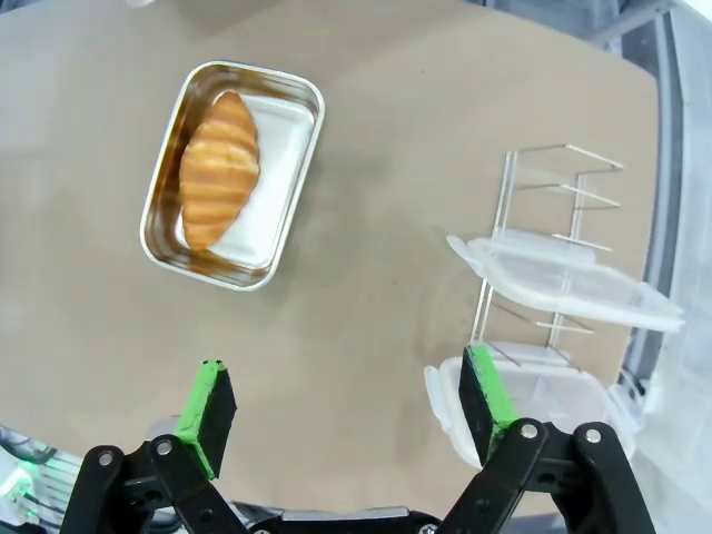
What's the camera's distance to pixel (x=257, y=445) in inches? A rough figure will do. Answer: Pixel (x=257, y=445) has a depth from the camera of 16 inches.
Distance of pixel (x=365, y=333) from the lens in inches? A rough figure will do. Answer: The distance from the camera to pixel (x=365, y=333) comes out to 15 inches.
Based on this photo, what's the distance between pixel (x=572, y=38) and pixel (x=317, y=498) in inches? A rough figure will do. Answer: The Euclidean distance from pixel (x=572, y=38) to pixel (x=317, y=498) measures 24 inches.
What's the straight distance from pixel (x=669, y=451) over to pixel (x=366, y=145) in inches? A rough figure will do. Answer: A straight line from pixel (x=669, y=451) to pixel (x=366, y=145) would be 64 inches long.
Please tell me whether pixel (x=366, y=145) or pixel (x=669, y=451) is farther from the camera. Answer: In this photo, of pixel (x=366, y=145) and pixel (x=669, y=451), the more distant one is pixel (x=669, y=451).
